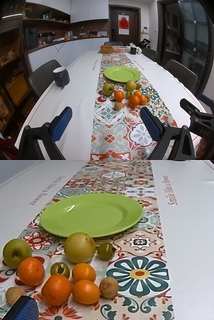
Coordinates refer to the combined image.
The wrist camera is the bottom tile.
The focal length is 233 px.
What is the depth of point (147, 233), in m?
0.444
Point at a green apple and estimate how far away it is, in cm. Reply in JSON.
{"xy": [17, 252], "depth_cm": 32.3}
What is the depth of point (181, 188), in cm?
68.8
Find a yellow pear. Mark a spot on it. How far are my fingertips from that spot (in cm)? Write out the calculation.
Where the fingertips would meet: at (135, 291), depth: about 12.9 cm
Yellow pear: at (80, 247), depth: about 33.5 cm
Ahead = object depth - fingertip depth = 33.5 - 12.9 = 20.6 cm
Right of the fingertips: about -8.0 cm
Down from the fingertips: about -0.9 cm
Straight-line distance = sqrt(ahead^2 + right^2 + down^2) = sqrt(20.6^2 + (-8.0)^2 + (-0.9)^2) = 22.1 cm
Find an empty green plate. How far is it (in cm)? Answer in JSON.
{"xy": [92, 212], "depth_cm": 51.7}
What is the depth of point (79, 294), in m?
0.271
